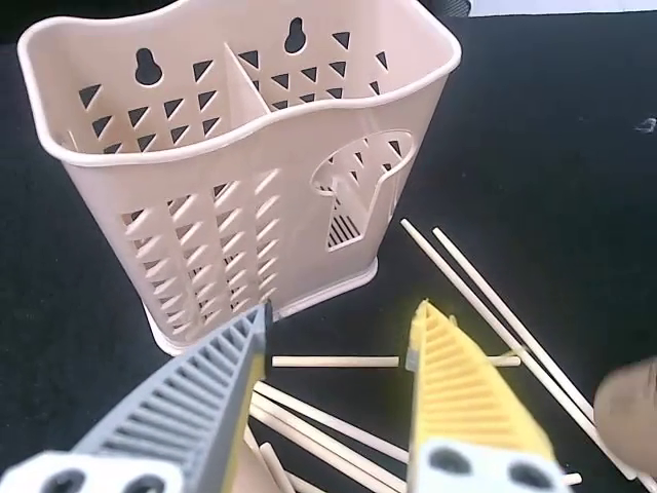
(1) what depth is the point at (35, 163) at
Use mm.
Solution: Somewhere near 358 mm.
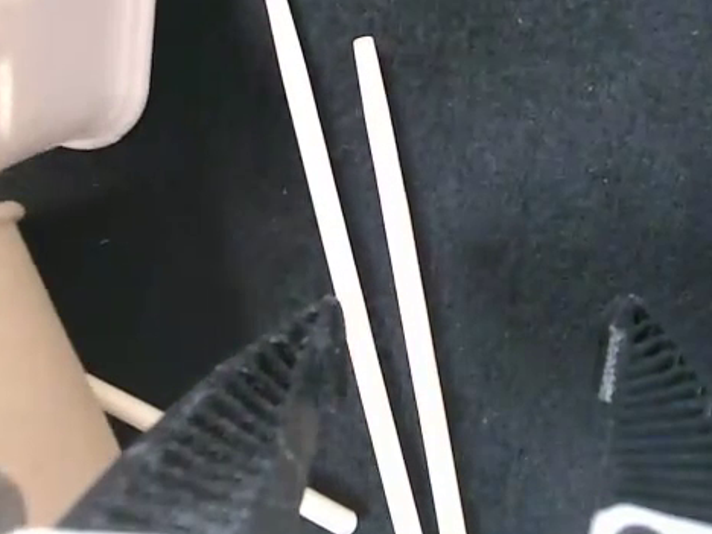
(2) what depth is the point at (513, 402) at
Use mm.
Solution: Somewhere near 152 mm.
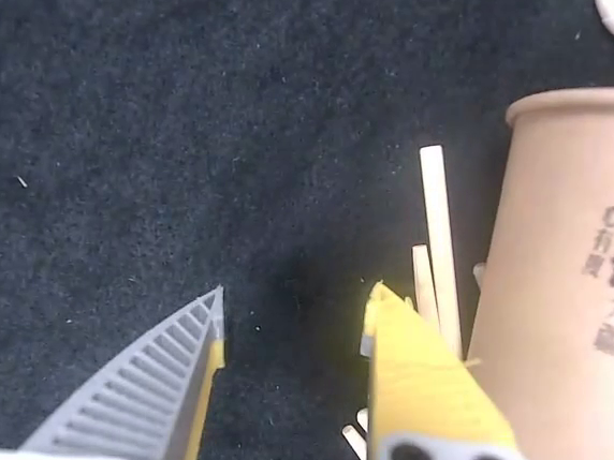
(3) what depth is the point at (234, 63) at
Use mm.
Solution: Somewhere near 142 mm.
